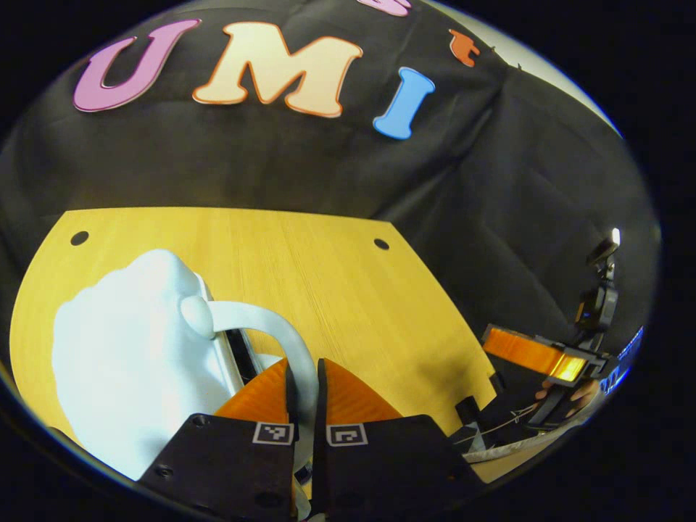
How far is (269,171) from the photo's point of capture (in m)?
0.56

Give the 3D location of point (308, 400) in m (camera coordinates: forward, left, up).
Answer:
(0.095, 0.017, -0.079)

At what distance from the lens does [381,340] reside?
443 mm

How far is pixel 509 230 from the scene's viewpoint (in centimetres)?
82.5

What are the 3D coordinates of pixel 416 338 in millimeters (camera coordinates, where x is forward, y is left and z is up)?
(484, -160, -195)

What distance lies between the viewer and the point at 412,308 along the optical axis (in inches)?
22.05

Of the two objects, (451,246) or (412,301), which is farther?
(451,246)

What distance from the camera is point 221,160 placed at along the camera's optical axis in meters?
0.47

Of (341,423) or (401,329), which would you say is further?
(401,329)

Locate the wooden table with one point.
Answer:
[298,269]

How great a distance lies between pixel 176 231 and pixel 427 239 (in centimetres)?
95.6

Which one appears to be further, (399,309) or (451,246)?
(451,246)

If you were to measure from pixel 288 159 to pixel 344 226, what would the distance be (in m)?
0.30

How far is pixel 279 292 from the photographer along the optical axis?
438 millimetres

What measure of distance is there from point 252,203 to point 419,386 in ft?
2.24

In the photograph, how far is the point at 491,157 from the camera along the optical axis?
0.79 m

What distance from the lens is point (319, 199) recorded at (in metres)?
0.72

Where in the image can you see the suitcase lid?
(131, 362)

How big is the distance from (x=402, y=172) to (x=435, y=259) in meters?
0.53
